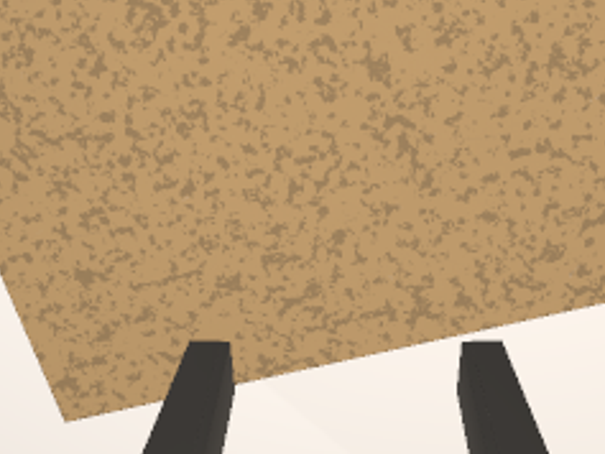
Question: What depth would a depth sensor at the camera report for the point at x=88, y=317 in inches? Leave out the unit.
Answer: 8.6

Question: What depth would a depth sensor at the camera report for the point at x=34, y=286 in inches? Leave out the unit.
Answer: 8.4

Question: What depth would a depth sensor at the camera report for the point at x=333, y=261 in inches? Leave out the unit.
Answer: 8.0

